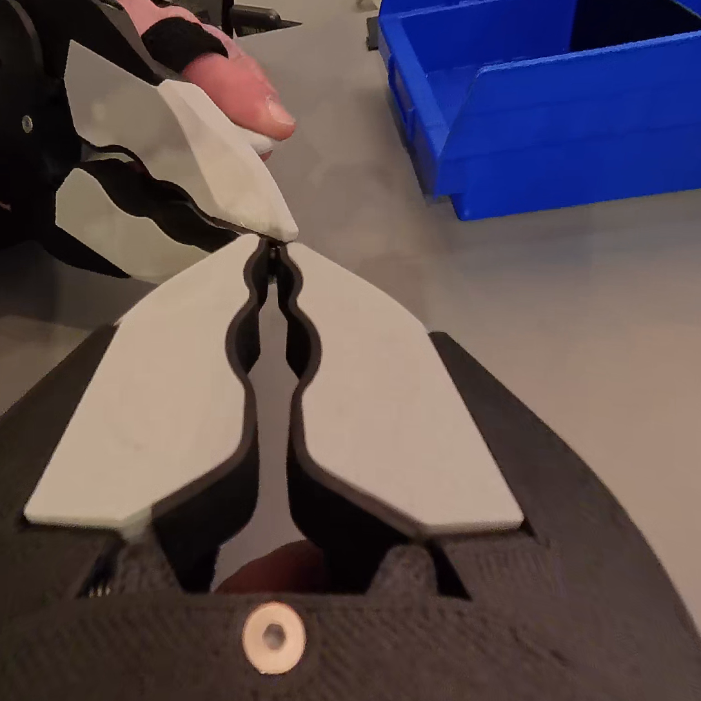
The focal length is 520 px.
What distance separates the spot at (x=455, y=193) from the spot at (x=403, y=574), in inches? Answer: About 10.9 in
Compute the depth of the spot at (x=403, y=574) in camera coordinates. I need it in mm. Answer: About 65 mm
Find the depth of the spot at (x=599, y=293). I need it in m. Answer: About 0.281 m
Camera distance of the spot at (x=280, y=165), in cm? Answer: About 36.5 cm
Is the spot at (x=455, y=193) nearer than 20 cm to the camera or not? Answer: No
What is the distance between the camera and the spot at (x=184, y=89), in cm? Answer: About 13.1 cm
